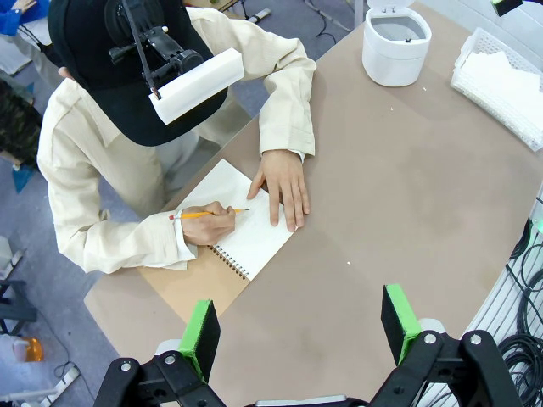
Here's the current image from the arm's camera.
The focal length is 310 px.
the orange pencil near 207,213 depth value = 20.0 inches
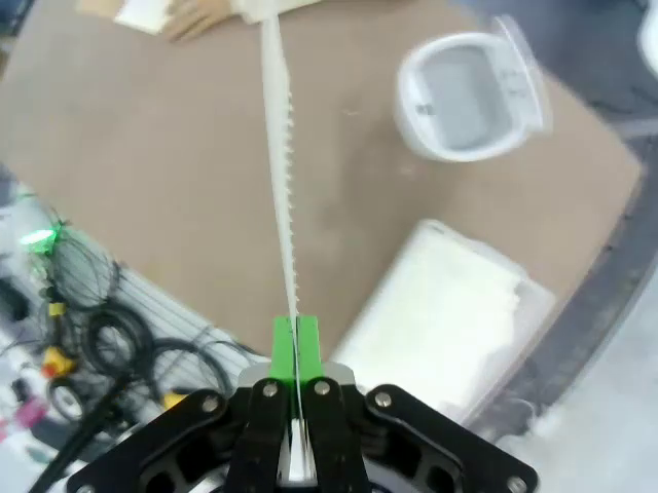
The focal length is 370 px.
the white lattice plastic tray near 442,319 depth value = 20.5 inches
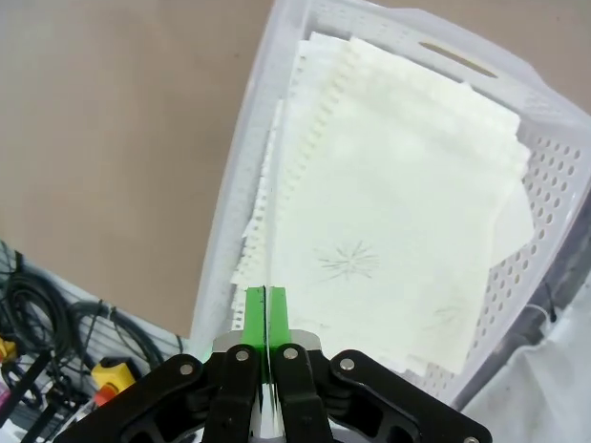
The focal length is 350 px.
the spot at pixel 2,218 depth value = 12.9 inches
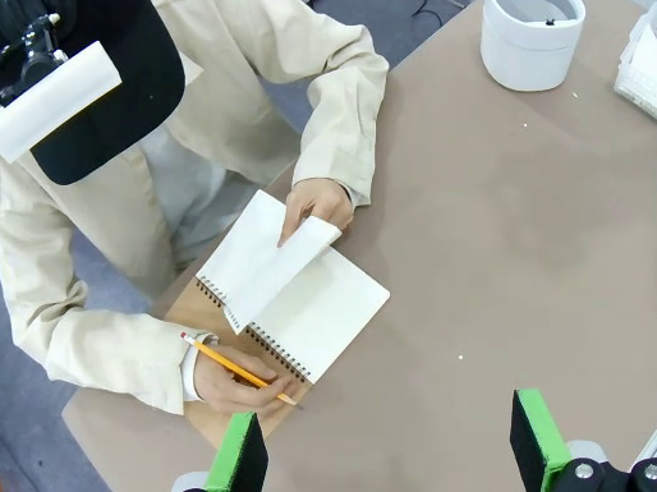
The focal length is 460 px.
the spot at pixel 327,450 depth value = 19.4 inches
